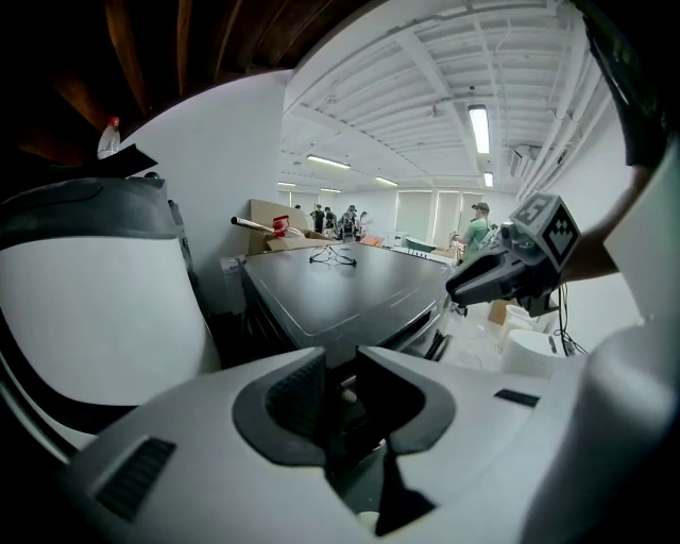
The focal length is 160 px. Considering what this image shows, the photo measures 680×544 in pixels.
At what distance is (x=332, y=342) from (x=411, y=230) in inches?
240.39

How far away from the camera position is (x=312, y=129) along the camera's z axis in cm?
231.2

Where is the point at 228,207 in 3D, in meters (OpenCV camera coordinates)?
(-0.926, -0.524, 1.104)

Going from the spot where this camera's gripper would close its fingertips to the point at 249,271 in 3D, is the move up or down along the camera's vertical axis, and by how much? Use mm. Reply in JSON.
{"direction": "up", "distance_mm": 52}

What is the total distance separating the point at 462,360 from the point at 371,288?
1805mm

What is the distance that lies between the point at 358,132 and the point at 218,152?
8.429 ft

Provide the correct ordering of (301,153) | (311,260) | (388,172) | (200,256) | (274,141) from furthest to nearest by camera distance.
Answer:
(388,172), (301,153), (274,141), (200,256), (311,260)

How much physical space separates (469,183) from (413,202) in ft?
6.57

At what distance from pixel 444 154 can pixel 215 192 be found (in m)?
4.21

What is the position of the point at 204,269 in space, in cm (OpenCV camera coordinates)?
(-112.1, -1.3, 107.0)

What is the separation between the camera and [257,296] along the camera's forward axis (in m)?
0.28

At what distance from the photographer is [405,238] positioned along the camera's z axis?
5372 mm

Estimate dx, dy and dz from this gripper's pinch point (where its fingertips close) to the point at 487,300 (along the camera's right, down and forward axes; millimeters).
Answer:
(174, -17, 45)

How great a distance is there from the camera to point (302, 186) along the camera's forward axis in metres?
5.07

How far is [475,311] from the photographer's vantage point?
2.18 metres

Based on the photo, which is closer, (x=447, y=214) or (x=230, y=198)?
(x=230, y=198)

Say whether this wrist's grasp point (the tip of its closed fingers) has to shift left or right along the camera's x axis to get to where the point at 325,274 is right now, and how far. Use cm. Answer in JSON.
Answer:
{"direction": "left", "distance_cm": 4.5}

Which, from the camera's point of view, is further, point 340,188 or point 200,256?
point 340,188

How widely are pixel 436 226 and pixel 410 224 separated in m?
0.96

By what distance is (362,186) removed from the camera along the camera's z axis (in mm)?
5227

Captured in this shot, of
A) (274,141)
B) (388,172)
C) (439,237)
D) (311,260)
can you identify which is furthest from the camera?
(439,237)

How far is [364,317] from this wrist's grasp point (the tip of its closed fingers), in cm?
11.5

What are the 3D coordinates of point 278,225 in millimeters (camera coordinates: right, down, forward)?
(-369, -269, 890)

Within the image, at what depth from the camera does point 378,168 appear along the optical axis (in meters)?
4.32

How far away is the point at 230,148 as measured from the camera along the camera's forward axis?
0.92 m

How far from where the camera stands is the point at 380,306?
24.9cm

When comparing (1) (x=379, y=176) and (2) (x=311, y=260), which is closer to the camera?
(2) (x=311, y=260)
